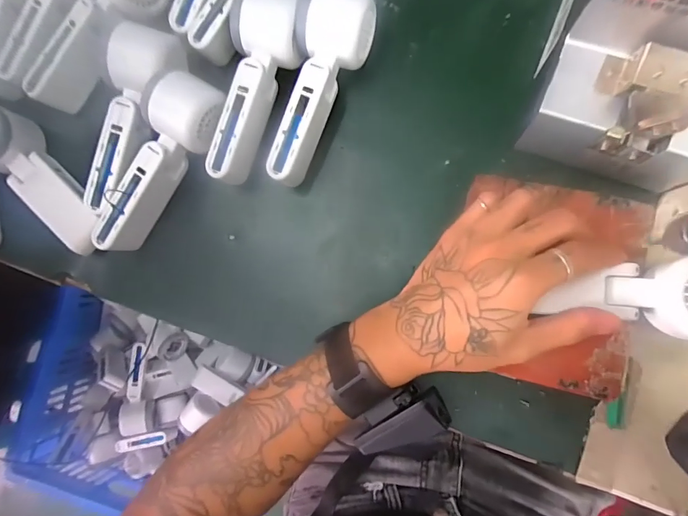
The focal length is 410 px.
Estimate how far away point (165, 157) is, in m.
0.325
